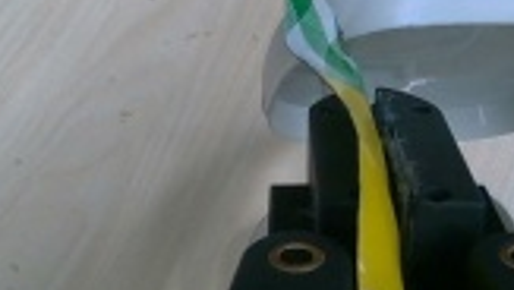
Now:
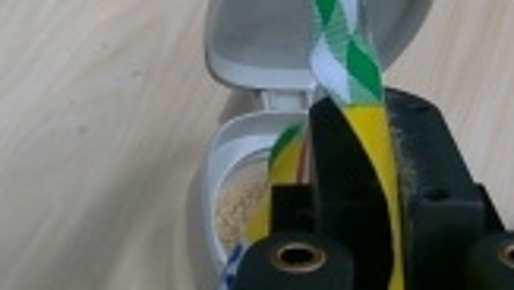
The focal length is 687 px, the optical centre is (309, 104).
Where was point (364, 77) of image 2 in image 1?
moved
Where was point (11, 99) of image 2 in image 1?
[37, 74]
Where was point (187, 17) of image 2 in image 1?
out of view
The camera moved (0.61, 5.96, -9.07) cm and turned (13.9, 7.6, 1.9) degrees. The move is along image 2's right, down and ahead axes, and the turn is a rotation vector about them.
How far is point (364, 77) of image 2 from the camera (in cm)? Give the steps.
Match in image 1: it moved, so can't triangulate
Depth ≈ 10.4 cm
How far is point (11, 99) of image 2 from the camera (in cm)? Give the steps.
Match in image 1: (37, 74)
Lens distortion: small
Corrected for the turn = (37, 74) rotated by (-13.9, -7.6, -1.9) degrees = (-81, 258)
Shift in y = 258 − 99 = 159 px
Pixels from centre = 258 − 104 = 154 px
Depth = (focal length × move down − pixels from centre × move ahead) ÷ shift = (687 × 5.96 − 154 × (-9.07)) ÷ 159 = (4094.52 − (-1396.78)) ÷ 159 = 5491.3 ÷ 159 = 34.5 cm
